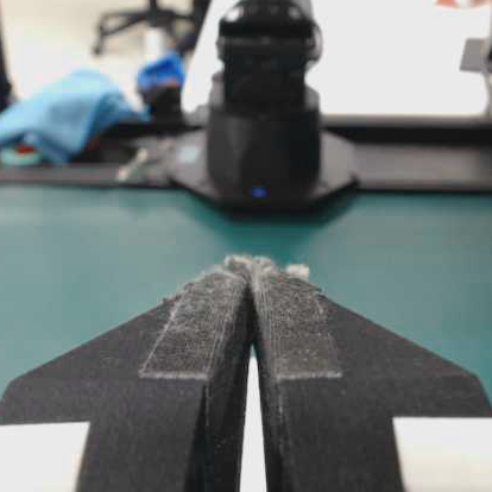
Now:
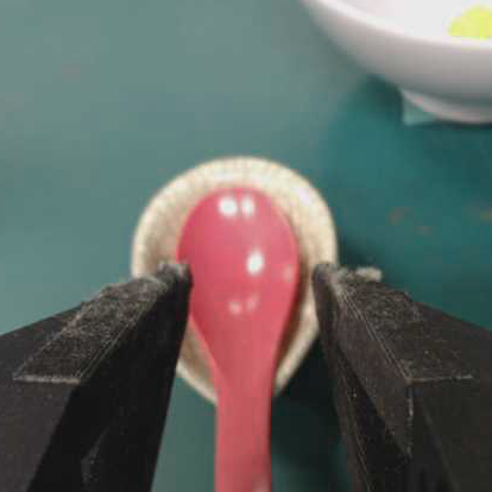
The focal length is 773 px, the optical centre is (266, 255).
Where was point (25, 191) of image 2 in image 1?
out of view
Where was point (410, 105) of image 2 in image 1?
out of view
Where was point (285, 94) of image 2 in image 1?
out of view
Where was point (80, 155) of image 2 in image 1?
out of view
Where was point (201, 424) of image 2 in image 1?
out of view
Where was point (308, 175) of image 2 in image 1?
out of view
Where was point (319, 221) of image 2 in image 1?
out of view
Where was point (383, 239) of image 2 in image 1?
out of view
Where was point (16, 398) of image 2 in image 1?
on the gripper
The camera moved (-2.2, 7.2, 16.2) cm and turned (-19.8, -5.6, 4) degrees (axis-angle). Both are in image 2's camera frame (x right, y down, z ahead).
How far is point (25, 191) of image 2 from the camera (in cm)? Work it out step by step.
In image 1: out of view, so can't triangulate
Estimated depth ≈ 29.9 cm
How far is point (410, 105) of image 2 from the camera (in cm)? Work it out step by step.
In image 1: out of view, so can't triangulate
Estimated depth ≈ 30.9 cm
